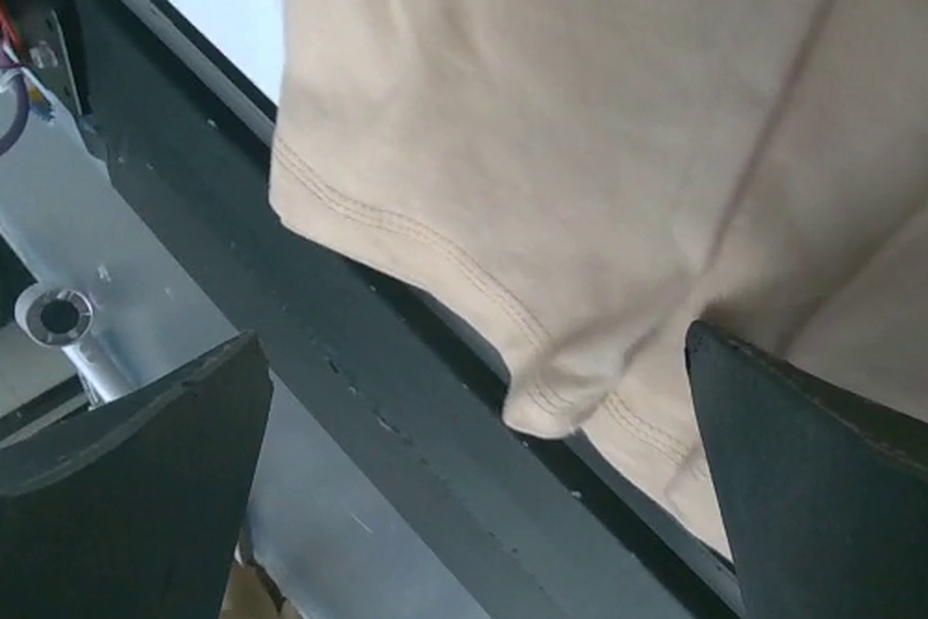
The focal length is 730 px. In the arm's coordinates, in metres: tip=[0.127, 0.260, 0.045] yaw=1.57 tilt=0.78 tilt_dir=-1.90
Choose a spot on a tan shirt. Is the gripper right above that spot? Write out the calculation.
Tan shirt: at (632, 26)
Spot straight below the gripper: (584, 264)
Offset right in the picture ≈ 0.006 m
Offset up in the picture ≈ 0.058 m
Picture right, in the arm's axes = (cos(yaw), sin(yaw)) = (cos(1.57), sin(1.57)) = (0.001, 1.000)
Picture up, in the arm's axes = (-sin(yaw), cos(yaw)) = (-1.000, 0.001)
Move = offset right × picture right + offset up × picture up = 0.006 × (0.001, 1.000) + 0.058 × (-1.000, 0.001) = (-0.058, 0.006) m
Goal = tip + move = (0.127, 0.260) + (-0.058, 0.006) = (0.069, 0.266) m
Length of the move = √((-0.058)² + 0.006²) = 0.058 m
Lined up (within 0.02 m)? 0.058 ≥ 0.02, so no
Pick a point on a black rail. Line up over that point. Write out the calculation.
Black rail: at (354, 399)
Spot straight below the gripper: (584, 264)
Offset right in the picture ≈ -0.107 m
Offset up in the picture ≈ -0.129 m
Picture right, in the arm's axes = (cos(yaw), sin(yaw)) = (cos(1.57), sin(1.57)) = (0.001, 1.000)
Picture up, in the arm's axes = (-sin(yaw), cos(yaw)) = (-1.000, 0.001)
Move = offset right × picture right + offset up × picture up = -0.107 × (0.001, 1.000) + (-0.129) × (-1.000, 0.001) = (0.129, -0.107) m
Goal = tip + move = (0.127, 0.260) + (0.129, -0.107) = (0.256, 0.153) m
Length of the move = √(0.129² + (-0.107)²) = 0.168 m
Lined up before the move (within 0.02 m)? 0.168 ≥ 0.02, so no
